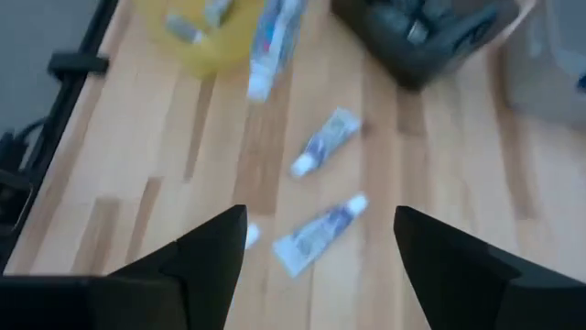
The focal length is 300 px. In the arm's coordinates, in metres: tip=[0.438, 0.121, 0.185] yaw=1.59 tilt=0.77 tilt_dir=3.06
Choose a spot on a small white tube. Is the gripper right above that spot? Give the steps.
Small white tube: at (298, 248)
Where the gripper would land: (283, 265)
Gap right in the picture ≈ 0.012 m
Gap up in the picture ≈ 0.015 m
Picture right, in the arm's axes = (cos(yaw), sin(yaw)) = (cos(1.59), sin(1.59)) = (-0.019, 1.000)
Picture up, in the arm's axes = (-sin(yaw), cos(yaw)) = (-1.000, -0.019)
Move = gap right × picture right + gap up × picture up = 0.012 × (-0.019, 1.000) + 0.015 × (-1.000, -0.019) = (-0.015, 0.012) m
New position = tip + move = (0.438, 0.121) + (-0.015, 0.012) = (0.423, 0.133) m
Length of the move = √((-0.015)² + 0.012²) = 0.019 m
Lined up (within 0.02 m)? 0.019 < 0.02, so yes
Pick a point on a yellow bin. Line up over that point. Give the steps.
Yellow bin: at (208, 55)
Where the gripper would land: (283, 265)
Gap right in the picture ≈ -0.090 m
Gap up in the picture ≈ 0.212 m
Picture right, in the arm's axes = (cos(yaw), sin(yaw)) = (cos(1.59), sin(1.59)) = (-0.019, 1.000)
Picture up, in the arm's axes = (-sin(yaw), cos(yaw)) = (-1.000, -0.019)
Move = gap right × picture right + gap up × picture up = -0.090 × (-0.019, 1.000) + 0.212 × (-1.000, -0.019) = (-0.210, -0.094) m
New position = tip + move = (0.438, 0.121) + (-0.210, -0.094) = (0.228, 0.027) m
Length of the move = √((-0.210)² + (-0.094)²) = 0.230 m
Lined up before the move (within 0.02 m)? 0.230 ≥ 0.02, so no
